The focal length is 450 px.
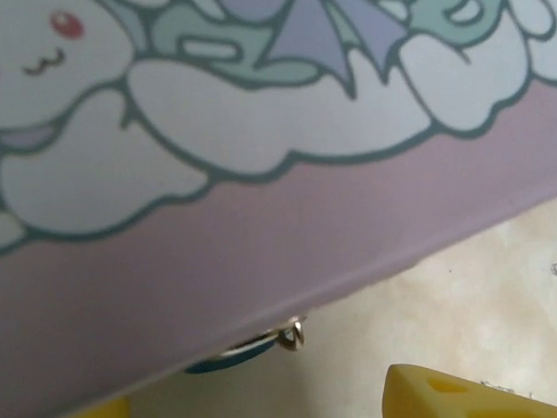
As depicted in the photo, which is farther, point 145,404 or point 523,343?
point 523,343

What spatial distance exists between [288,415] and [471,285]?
68 millimetres

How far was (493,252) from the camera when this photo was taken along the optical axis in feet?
0.469

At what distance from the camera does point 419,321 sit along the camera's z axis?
0.126 meters

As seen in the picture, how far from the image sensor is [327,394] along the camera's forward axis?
0.110m

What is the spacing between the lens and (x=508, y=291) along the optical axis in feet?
0.462

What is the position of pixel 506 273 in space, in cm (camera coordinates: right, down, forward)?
(7.1, 2.0, 14.2)

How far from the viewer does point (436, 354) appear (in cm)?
12.5

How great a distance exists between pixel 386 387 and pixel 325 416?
0.023 meters

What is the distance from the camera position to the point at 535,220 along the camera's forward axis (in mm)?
154

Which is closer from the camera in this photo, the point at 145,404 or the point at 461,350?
the point at 145,404

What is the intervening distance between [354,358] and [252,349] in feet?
0.095

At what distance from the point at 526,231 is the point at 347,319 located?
0.244 feet

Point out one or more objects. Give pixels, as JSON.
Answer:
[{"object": "tiny teal-bodied padlock", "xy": [229, 357]}]

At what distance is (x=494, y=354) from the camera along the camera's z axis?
0.132 m

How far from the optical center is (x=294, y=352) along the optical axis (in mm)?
110

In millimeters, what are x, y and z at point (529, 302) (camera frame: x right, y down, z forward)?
(78, 29, 143)
